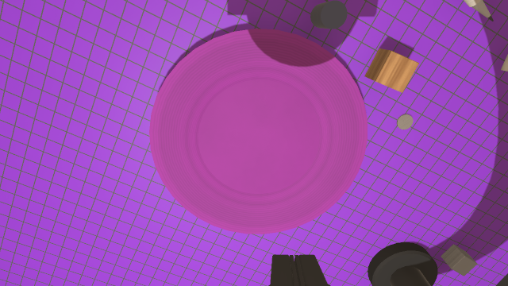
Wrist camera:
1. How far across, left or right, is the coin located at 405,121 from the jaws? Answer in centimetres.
Roughly 16.1 centimetres to the right for the coin located at 405,121.
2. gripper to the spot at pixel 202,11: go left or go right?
Left.
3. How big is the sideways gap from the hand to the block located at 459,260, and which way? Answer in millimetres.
About 255 millimetres to the right.
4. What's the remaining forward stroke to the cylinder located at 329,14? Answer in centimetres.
Roughly 18.4 centimetres.
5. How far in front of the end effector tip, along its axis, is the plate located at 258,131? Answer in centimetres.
22.8 centimetres from the fingertips.
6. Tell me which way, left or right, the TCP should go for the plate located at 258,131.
The plate located at 258,131? left.
